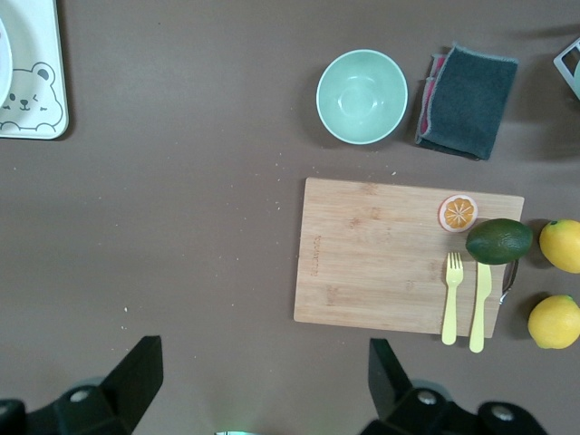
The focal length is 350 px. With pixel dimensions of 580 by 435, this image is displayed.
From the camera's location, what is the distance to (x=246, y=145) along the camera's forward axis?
0.531 m

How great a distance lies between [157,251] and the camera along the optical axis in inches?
22.69

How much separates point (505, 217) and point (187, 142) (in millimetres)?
478

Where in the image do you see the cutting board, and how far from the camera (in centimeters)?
(381, 254), 54.5 centimeters

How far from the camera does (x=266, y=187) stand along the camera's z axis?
543mm

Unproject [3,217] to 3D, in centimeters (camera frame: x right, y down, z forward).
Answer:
(-48.0, -0.3, 57.6)

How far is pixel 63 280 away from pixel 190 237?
0.791ft

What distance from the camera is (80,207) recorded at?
56.6 centimetres

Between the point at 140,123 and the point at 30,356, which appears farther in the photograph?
the point at 30,356

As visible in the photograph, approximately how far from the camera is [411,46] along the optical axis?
1.605 ft

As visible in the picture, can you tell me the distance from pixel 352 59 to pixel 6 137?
539 mm

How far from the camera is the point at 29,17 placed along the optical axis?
1.652ft

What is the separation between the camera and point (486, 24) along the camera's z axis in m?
0.479

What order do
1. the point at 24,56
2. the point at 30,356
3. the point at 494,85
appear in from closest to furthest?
the point at 494,85 < the point at 24,56 < the point at 30,356

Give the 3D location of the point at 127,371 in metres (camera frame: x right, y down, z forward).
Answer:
(-0.057, 0.053, 0.120)

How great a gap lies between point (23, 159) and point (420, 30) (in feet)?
2.082

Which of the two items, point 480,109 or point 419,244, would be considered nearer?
point 480,109

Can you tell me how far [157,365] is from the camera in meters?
0.146
